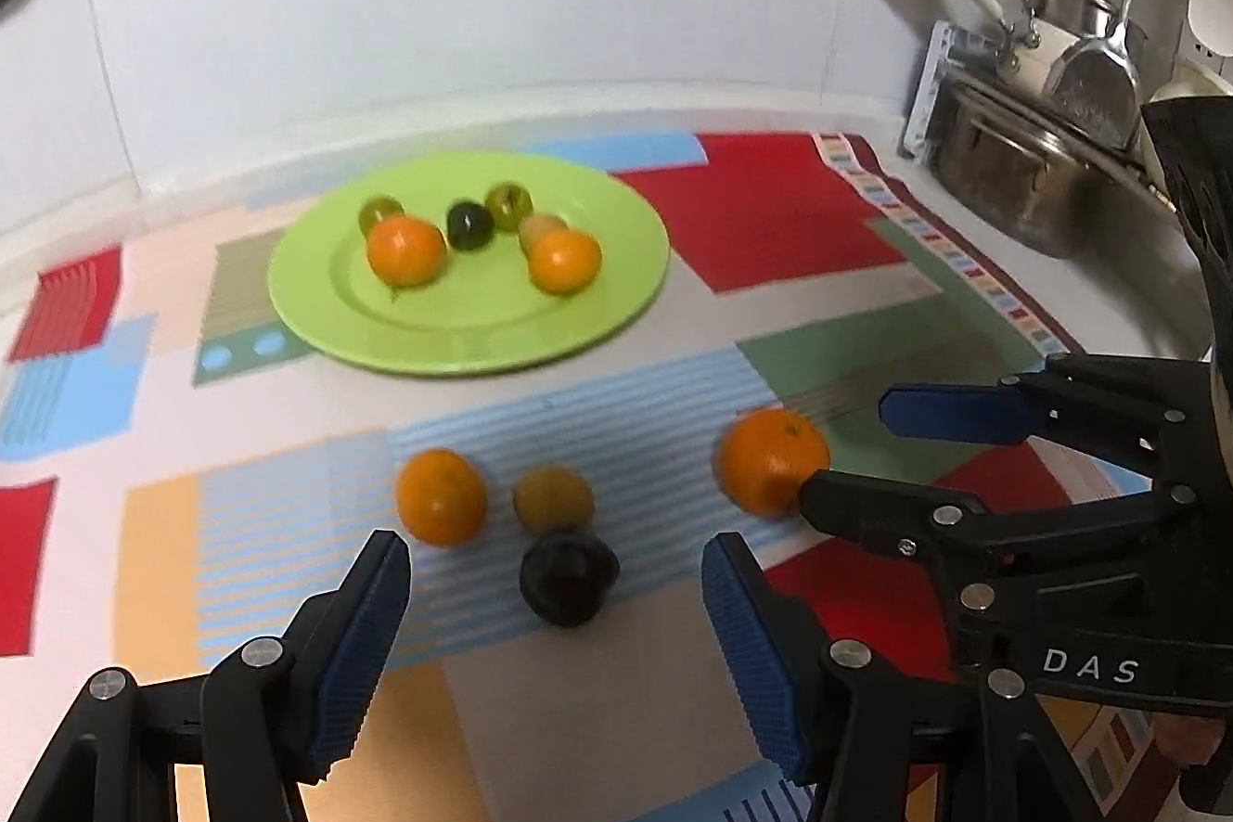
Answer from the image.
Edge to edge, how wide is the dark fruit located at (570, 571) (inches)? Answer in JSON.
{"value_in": 1.1}
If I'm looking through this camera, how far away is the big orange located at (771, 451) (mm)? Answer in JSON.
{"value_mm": 185}
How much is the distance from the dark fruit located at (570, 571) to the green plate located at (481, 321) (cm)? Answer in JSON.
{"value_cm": 14.3}
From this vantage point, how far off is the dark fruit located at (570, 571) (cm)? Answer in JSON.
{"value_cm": 16.3}
